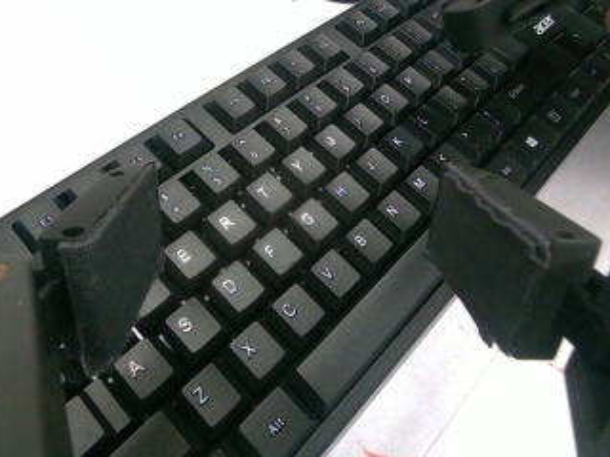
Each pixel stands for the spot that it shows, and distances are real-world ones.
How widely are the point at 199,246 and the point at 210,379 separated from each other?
0.043 m

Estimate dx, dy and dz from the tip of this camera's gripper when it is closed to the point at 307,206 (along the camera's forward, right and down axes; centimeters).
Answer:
(4.7, 0.6, -0.4)

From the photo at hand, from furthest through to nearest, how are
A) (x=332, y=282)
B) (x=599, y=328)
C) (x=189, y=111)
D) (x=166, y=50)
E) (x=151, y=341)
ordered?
(x=166, y=50), (x=189, y=111), (x=332, y=282), (x=151, y=341), (x=599, y=328)

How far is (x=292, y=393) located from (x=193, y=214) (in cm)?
6.8

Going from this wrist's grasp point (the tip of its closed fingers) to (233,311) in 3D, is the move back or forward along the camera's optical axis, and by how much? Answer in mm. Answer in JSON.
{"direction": "forward", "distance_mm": 24}

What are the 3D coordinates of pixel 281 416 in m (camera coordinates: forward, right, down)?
(0.122, -0.007, 0.056)

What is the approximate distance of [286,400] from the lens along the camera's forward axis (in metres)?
0.124

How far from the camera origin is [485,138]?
189 millimetres

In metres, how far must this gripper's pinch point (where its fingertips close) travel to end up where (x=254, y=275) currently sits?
0.040

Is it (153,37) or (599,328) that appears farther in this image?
(153,37)

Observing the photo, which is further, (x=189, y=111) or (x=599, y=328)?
(x=189, y=111)

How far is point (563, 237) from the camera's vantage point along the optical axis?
3.05 inches

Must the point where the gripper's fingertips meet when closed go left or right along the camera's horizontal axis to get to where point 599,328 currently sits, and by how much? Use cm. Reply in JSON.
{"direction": "right", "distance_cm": 5.2}

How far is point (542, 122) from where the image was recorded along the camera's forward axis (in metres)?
0.202

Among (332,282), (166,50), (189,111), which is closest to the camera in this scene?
(332,282)

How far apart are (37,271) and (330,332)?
3.63 inches

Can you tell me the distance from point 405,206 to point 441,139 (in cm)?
4.5

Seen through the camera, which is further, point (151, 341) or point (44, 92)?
point (44, 92)

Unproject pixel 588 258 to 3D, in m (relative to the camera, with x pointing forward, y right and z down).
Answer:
(0.076, 0.049, 0.005)

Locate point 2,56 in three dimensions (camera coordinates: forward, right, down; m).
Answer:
(0.186, -0.146, -0.083)

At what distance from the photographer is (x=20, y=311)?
61 millimetres

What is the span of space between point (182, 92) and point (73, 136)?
0.054 m

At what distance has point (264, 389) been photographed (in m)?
0.127

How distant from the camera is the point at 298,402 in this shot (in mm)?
127

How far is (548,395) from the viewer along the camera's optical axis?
161 mm

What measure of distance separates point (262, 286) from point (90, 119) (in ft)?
0.378

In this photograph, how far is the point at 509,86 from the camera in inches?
8.23
